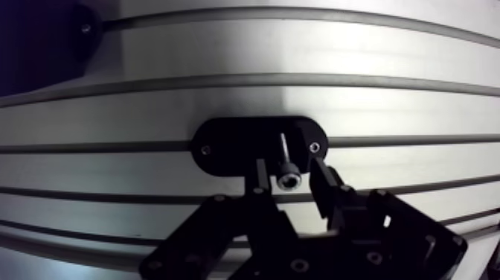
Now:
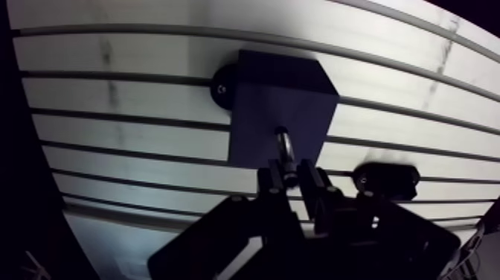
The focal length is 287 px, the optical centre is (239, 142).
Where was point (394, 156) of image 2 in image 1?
[252, 100]
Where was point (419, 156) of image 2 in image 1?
[307, 94]
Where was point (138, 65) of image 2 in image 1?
out of view
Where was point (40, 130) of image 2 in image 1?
out of view
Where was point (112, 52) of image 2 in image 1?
out of view
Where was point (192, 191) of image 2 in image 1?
[27, 194]
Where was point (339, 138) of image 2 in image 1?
[143, 85]
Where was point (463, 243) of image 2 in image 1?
[486, 259]
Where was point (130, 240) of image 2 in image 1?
[8, 269]
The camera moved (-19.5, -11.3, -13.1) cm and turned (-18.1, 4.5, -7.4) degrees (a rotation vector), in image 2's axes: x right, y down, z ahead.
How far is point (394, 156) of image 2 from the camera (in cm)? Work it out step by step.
In image 1: (252, 100)
Lens distortion: too large to triangulate
Depth ~ 32.3 cm
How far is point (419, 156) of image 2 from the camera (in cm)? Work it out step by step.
In image 1: (307, 94)
Lens distortion: too large to triangulate
Depth ~ 32.4 cm
